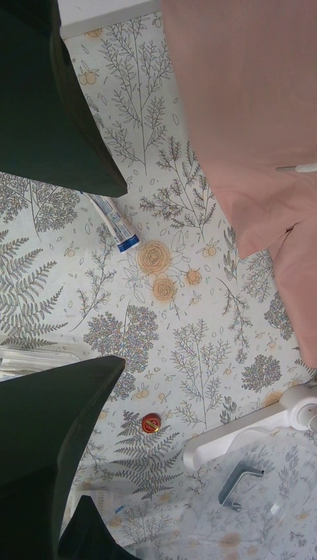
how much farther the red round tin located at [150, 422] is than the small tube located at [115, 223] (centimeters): 7
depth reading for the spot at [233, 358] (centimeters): 39
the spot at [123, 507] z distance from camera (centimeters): 41
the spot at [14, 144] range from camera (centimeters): 9
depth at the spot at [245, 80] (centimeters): 17
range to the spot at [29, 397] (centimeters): 10
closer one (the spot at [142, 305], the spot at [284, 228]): spot at [284, 228]
